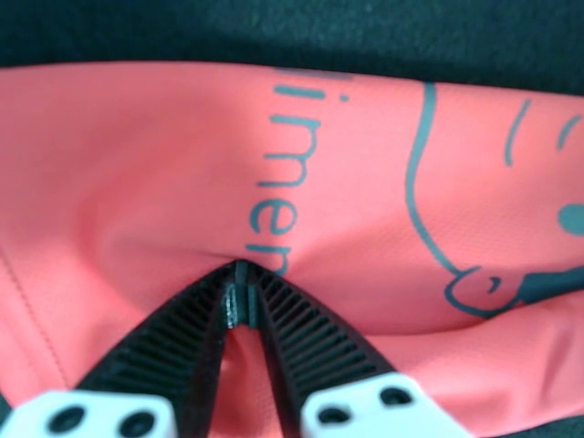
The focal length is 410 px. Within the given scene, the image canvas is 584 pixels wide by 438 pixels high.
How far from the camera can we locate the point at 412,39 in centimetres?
12.1

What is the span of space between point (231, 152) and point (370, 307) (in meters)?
0.068

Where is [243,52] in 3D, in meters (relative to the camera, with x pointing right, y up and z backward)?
(-0.011, 0.046, -0.119)

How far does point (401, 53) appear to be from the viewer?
0.122 metres

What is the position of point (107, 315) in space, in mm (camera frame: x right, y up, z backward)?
(-53, -31, -127)

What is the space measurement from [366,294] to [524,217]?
56 mm

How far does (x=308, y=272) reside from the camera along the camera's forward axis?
0.436 feet

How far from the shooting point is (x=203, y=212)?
0.410ft

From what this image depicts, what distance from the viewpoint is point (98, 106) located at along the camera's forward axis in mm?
113

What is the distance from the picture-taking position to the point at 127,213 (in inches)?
4.81

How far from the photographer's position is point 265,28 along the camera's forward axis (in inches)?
4.62

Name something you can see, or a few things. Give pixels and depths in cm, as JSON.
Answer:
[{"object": "line drawing", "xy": [474, 275], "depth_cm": 13.7}]

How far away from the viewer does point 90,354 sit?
0.126 m

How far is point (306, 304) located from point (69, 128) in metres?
0.080

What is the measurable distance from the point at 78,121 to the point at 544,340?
0.519 ft
